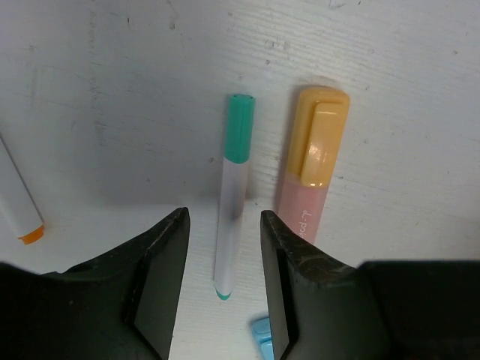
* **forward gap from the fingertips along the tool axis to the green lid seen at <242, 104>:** 29 millimetres
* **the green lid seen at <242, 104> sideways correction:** 9 millimetres to the right
